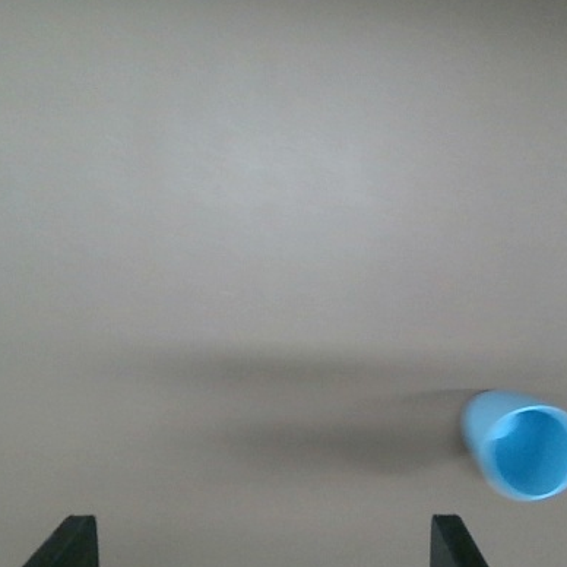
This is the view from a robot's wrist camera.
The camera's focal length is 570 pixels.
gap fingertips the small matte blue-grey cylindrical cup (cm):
41.6
